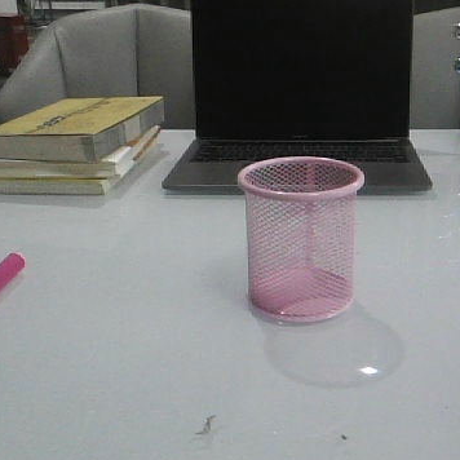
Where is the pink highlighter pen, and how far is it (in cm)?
(14, 261), 52.0 cm
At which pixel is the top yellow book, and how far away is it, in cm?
(39, 128), 75.8 cm
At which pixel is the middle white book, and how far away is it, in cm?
(118, 162), 72.5 cm
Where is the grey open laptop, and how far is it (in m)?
(315, 71), 0.873 m
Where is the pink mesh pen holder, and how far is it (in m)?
(301, 211), 0.419 m
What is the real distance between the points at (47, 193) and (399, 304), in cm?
43.8
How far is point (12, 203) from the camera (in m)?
0.71
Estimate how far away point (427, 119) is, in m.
1.13
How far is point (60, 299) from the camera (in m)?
0.50
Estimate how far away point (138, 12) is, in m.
1.27
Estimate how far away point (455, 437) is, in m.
0.35
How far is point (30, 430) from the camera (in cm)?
35.6
